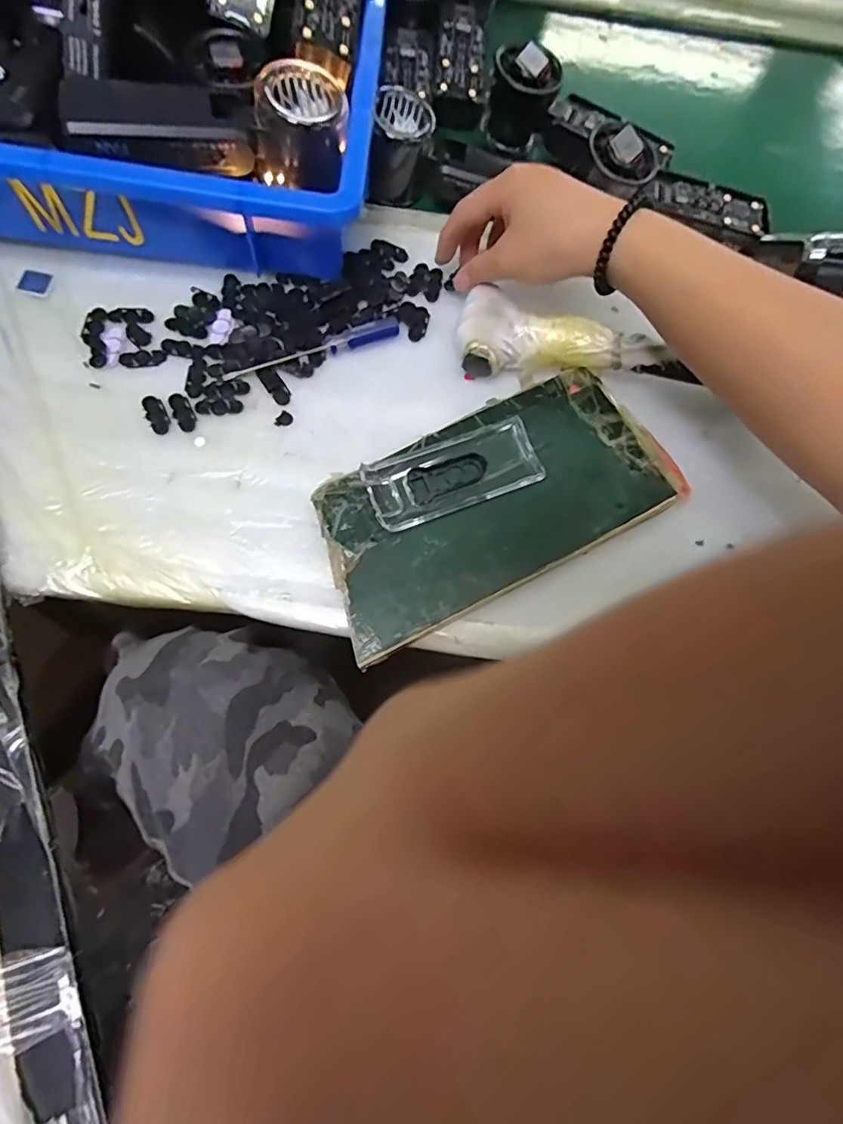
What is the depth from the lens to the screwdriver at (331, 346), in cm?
36.2
